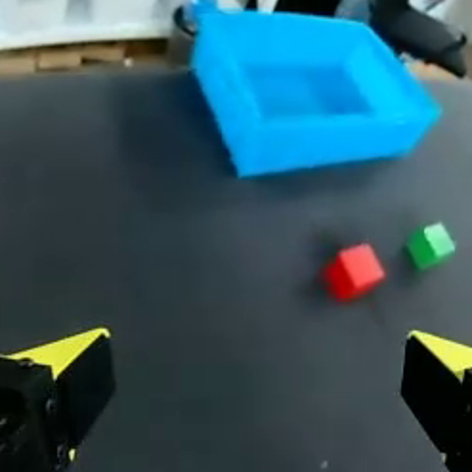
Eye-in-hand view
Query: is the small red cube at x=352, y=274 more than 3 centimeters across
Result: yes
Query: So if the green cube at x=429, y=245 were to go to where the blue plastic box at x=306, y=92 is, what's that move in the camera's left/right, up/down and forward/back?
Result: left by 10.0 centimeters, then up by 16.4 centimeters, then forward by 11.6 centimeters
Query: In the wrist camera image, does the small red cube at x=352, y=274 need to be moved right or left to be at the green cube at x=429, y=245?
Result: right
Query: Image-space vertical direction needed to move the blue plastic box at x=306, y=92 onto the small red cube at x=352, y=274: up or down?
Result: down
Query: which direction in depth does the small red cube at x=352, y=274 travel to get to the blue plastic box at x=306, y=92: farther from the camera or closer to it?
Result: farther
